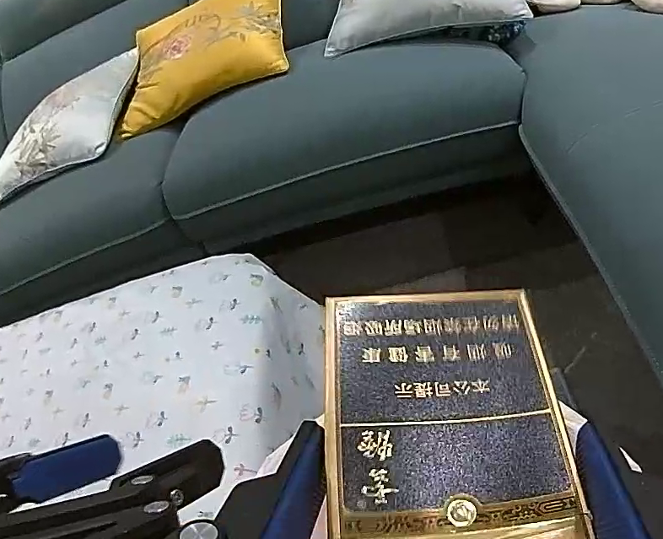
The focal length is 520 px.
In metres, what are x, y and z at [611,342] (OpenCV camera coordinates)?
(0.495, 0.127, 0.831)

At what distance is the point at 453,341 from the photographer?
12.0cm

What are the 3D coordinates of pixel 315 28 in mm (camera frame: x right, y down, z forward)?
(-68, -621, 1262)

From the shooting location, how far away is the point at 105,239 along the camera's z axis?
99.2 centimetres

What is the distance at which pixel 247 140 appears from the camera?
938mm

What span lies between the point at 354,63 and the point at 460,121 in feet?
0.84

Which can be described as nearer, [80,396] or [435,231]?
[80,396]

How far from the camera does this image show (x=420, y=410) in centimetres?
11.1

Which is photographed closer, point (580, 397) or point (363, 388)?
point (363, 388)

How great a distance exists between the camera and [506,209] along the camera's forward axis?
117.2 cm

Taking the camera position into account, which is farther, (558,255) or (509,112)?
(558,255)

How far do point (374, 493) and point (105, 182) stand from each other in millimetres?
1055

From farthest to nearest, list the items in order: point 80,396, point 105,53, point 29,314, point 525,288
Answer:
point 105,53 > point 29,314 > point 525,288 > point 80,396

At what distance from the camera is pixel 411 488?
0.10 meters

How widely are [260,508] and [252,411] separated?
327 mm

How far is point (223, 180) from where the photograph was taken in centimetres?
94.4

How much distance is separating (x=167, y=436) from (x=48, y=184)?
920mm

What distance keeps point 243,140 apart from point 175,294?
468 mm

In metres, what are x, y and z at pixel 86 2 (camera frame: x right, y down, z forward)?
(-0.790, -0.800, 1.323)

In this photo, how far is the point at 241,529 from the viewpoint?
8.2cm

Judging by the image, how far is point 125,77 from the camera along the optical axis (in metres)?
1.21

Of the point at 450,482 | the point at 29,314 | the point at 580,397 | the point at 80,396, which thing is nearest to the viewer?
the point at 450,482

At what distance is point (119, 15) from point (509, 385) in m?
1.60
